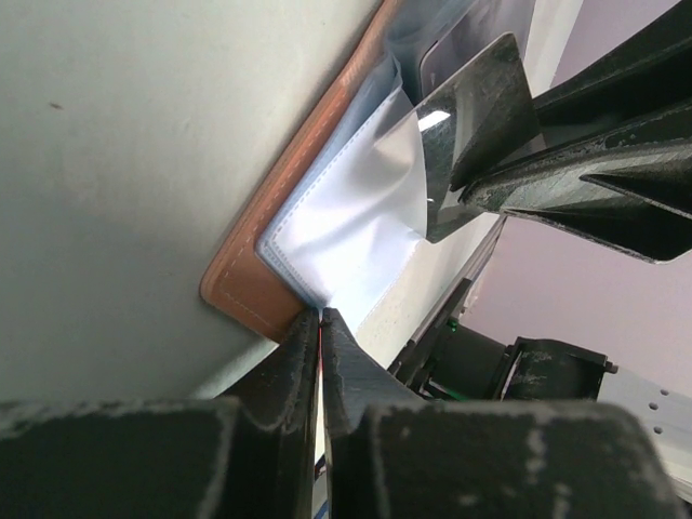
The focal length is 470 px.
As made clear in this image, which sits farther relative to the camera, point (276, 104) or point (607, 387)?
point (607, 387)

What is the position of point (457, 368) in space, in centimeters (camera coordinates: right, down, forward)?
(10.2, 10.0, 43.2)

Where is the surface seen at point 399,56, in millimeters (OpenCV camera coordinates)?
(13, -52, 119)

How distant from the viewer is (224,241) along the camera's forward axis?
0.10 metres

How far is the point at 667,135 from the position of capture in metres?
0.13

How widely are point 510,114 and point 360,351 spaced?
0.10 m

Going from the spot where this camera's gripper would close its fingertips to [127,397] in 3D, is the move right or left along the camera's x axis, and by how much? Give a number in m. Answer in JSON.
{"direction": "left", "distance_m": 0.034}

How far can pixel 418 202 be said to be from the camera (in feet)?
0.54

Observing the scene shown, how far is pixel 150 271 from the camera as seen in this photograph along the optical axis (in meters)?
0.08

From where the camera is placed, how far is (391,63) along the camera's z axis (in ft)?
0.39

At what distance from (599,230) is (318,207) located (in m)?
0.11

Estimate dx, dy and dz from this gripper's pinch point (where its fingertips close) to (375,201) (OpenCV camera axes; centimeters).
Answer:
(1.8, -3.6, -0.6)

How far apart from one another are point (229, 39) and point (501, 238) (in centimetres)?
68.8

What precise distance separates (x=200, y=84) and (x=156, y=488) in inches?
2.52

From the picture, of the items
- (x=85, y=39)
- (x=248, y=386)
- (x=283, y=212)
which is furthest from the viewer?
(x=283, y=212)

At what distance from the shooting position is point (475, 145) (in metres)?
0.15

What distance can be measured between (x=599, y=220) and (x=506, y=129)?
0.166ft

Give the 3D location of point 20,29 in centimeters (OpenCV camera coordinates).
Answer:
(-3.6, -2.5, 4.9)

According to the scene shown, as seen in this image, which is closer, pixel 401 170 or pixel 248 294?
pixel 248 294

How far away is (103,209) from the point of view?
0.221 ft

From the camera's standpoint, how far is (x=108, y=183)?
0.07 meters

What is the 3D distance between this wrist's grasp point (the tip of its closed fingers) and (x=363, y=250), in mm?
26

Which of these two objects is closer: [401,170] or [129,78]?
[129,78]

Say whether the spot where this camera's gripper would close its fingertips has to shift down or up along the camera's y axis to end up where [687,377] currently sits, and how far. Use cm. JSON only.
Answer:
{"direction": "down", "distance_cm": 14.5}

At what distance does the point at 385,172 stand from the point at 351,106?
29 mm

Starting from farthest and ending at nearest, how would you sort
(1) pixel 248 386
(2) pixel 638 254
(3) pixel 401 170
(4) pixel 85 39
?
(2) pixel 638 254 → (3) pixel 401 170 → (1) pixel 248 386 → (4) pixel 85 39

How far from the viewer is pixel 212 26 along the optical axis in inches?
2.84
